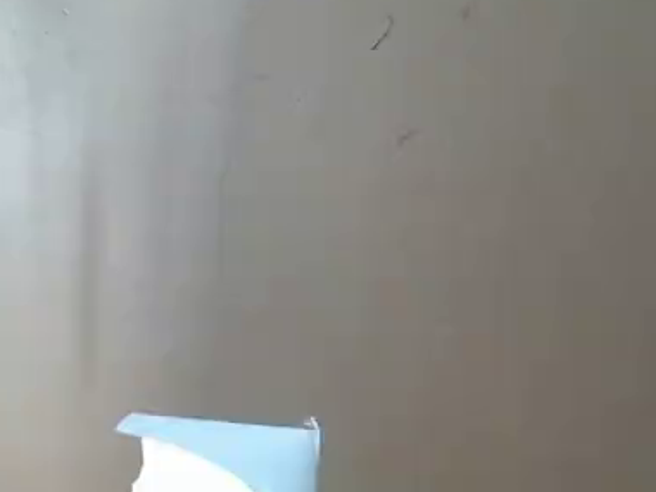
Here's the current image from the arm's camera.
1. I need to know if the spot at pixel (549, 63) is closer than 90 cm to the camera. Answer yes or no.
yes
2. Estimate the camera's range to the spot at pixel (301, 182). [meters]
~0.425 m
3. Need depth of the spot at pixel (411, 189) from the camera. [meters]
~0.417 m
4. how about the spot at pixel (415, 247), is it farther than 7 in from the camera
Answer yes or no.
yes
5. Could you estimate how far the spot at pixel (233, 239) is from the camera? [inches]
~17.5 in
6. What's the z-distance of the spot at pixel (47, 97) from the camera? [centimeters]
~43.0 cm
